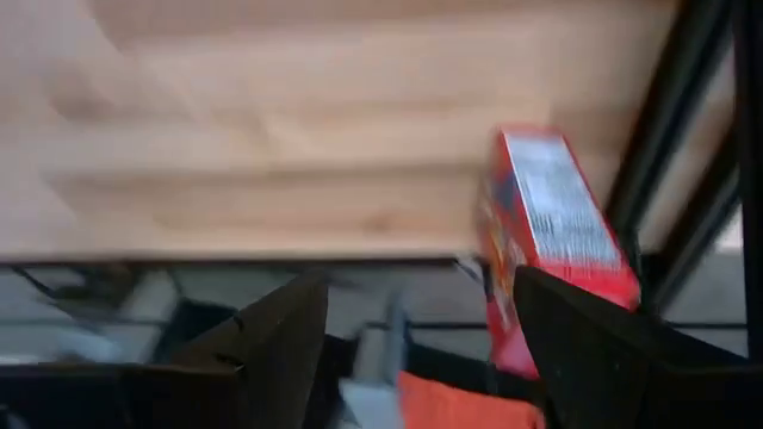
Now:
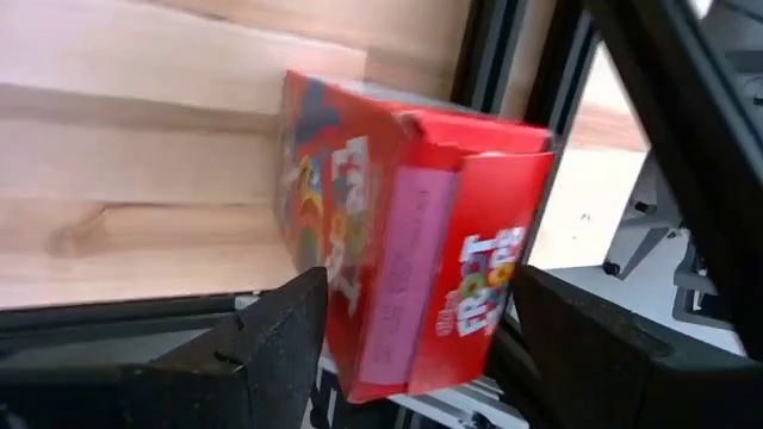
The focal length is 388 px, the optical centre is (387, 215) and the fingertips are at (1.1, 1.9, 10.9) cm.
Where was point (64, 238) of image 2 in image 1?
[370, 223]
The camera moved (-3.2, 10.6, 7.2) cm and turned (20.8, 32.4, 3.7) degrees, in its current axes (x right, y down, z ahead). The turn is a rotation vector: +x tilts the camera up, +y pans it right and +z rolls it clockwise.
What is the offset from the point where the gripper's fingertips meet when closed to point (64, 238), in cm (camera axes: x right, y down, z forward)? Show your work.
Same point in image 1: (370, 223)
Lens distortion: small
With the camera's turn undone = (370, 223) rotated by (-20.8, -32.4, -3.7) degrees = (106, 406)
Disparity in y = 406 - 238 = 168 px
Pixels from centre = 406 - 215 = 191 px
Depth = (focal length * move down - pixels from centre * move ahead) / disparity = (388 * 10.6 - 191 * 7.2) / 168 = (4112.8 - 1375.2) / 168 = 2737.6 / 168 = 16.3 cm
Right of the camera ~ -13.8 cm
Down from the camera ~ 1.0 cm
Offset = (right, down, depth) - fingertips = (-13.8, 1.0, 16.3) - (1.1, 1.9, 10.9) = (-14.9, -0.9, 5.4) cm
Between the fingers? no
